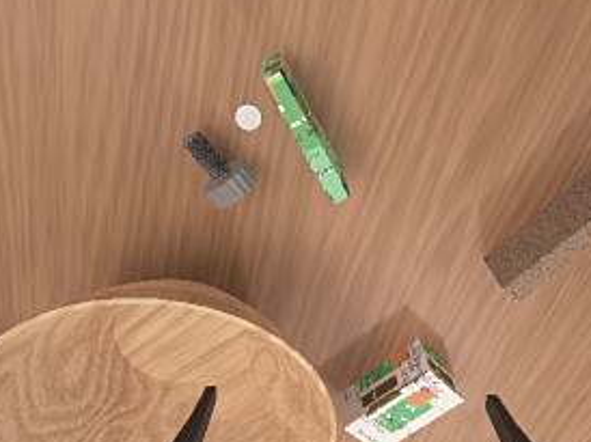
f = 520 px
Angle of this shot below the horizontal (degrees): 61
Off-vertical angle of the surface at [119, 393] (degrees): 35
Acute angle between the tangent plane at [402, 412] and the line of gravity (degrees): 90
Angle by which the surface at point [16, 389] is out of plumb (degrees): 29
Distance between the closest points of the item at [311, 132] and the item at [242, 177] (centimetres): 4.3
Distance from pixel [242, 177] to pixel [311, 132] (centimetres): 6.6
